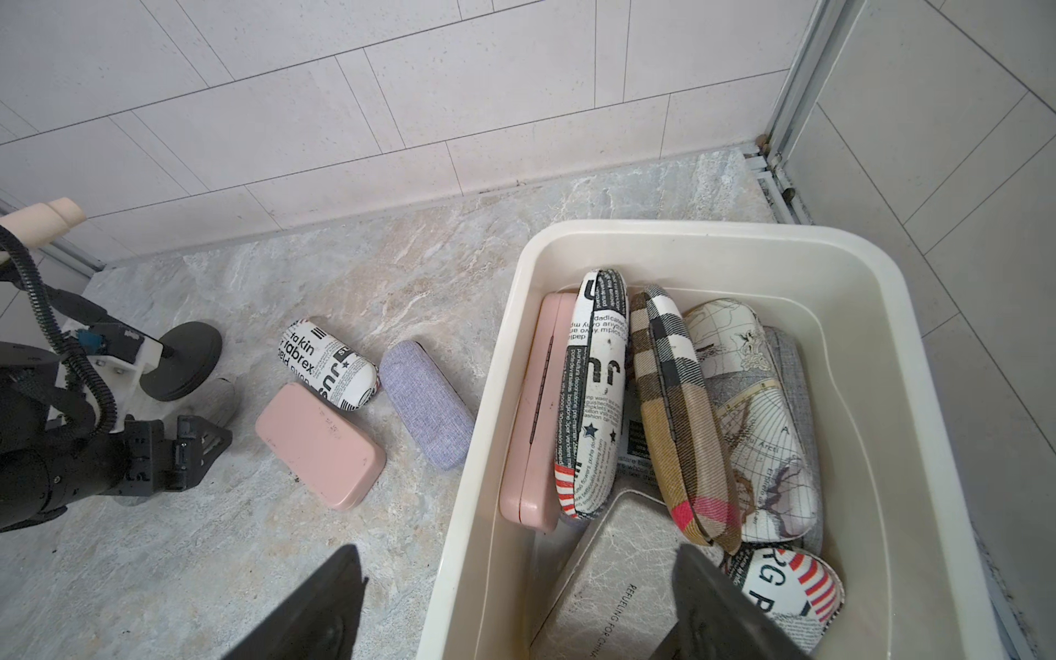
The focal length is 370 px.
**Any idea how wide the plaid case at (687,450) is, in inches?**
About 1.5 inches, judging by the image.

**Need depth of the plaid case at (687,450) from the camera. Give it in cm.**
That's 19.8 centimetres.

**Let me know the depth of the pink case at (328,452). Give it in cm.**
Estimated at 40.1 centimetres.

